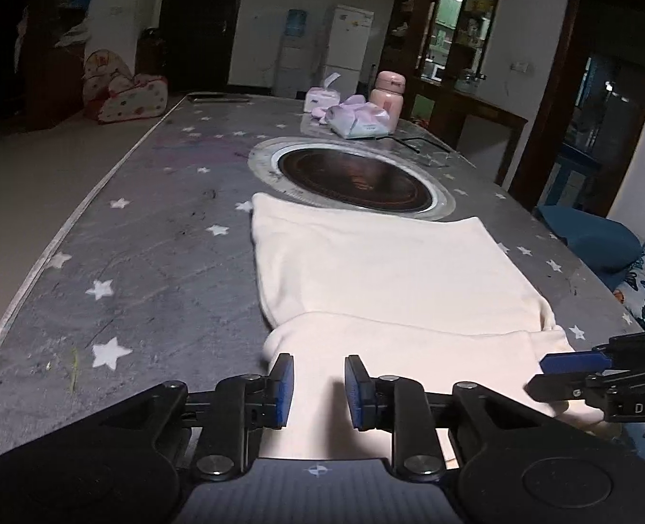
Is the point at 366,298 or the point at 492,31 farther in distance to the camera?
the point at 492,31

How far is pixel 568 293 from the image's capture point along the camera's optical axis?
1.213 ft

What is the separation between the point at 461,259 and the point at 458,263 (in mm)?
12

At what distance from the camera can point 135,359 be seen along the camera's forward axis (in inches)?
7.54

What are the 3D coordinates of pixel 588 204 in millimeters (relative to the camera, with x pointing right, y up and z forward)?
(2723, 616, 2867)

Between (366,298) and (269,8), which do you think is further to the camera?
(269,8)

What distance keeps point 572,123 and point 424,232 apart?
3731 mm

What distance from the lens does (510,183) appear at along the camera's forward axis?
243.8 centimetres

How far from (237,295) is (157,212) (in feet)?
0.50

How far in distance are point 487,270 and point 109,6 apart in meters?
4.44

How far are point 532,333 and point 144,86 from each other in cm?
352.3

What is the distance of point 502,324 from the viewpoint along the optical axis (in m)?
0.28

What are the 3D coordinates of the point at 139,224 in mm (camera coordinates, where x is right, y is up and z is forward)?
(-178, 37, 313)

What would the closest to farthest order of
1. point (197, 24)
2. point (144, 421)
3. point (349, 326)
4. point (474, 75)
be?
point (144, 421) → point (349, 326) → point (474, 75) → point (197, 24)

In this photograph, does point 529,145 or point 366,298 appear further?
point 529,145

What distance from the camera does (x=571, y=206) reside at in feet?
9.60

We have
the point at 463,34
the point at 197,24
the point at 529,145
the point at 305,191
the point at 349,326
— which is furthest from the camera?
the point at 197,24

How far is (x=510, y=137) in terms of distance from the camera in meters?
2.37

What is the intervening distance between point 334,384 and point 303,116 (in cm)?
76.4

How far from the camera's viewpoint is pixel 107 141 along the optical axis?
2.36 meters

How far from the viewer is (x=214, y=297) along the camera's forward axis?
0.25 metres

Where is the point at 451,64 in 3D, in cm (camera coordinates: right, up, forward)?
(132.4, 204.6, 308.8)

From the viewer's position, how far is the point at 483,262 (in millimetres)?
365
